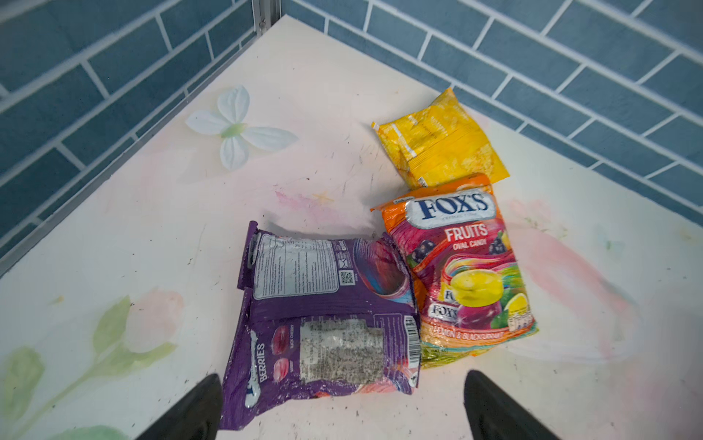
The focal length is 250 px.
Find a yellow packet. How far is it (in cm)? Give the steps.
Pixel: (438, 140)
Opposite edges: (399, 172), (480, 128)
Apparent span = √((480 - 399)² + (172 - 128)²) = 92 px
Actual span ≈ 10.6 cm
Distance = focal length · actual span / apparent span = 250 · 10.6 / 92 = 28.8 cm
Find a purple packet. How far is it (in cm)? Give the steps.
Pixel: (323, 305)
Opposite edges: (237, 325), (420, 343)
Apparent span = √((420 - 237)² + (343 - 325)²) = 184 px
Actual span ≈ 12.6 cm
Distance = focal length · actual span / apparent span = 250 · 12.6 / 184 = 17.1 cm
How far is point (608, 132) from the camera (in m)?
0.340
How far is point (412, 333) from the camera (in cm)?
17.6
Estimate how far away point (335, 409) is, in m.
0.193
